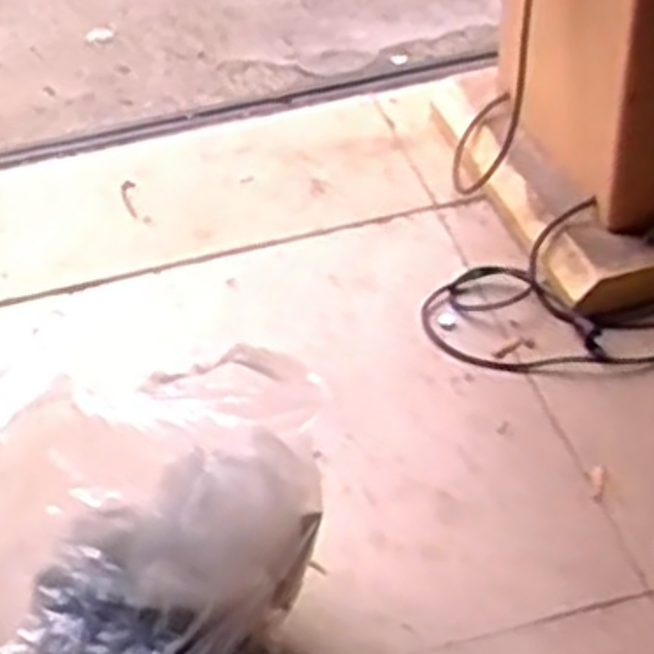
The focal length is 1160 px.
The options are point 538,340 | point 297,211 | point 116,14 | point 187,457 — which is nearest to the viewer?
point 187,457

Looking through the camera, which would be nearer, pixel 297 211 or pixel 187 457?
pixel 187 457

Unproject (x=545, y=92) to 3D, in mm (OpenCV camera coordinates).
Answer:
(269, -289, 1458)

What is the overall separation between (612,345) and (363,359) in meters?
0.260

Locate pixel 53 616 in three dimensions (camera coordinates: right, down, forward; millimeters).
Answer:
(-202, 214, 846)

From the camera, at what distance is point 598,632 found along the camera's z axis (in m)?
0.985

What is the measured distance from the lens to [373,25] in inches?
72.29

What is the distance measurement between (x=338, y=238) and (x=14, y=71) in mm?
763

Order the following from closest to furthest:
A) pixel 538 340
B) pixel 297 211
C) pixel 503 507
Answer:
pixel 503 507
pixel 538 340
pixel 297 211

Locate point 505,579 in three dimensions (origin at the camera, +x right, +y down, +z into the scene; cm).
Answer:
(15.7, 22.1, 101.8)

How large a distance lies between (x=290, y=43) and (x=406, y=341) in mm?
706

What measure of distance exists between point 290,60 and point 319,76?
0.068 m

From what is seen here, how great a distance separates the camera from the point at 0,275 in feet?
4.539

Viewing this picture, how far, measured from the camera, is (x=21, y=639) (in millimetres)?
836

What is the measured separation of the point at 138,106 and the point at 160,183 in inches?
9.43

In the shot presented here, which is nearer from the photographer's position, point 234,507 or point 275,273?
point 234,507

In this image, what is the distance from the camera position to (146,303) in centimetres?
129.7

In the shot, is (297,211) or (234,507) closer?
(234,507)

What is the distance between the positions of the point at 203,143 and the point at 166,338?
1.274ft

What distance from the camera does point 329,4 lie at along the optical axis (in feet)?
6.462

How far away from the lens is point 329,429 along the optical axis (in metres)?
1.153

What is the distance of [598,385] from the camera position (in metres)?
1.186

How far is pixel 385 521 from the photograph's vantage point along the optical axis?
1.073 meters
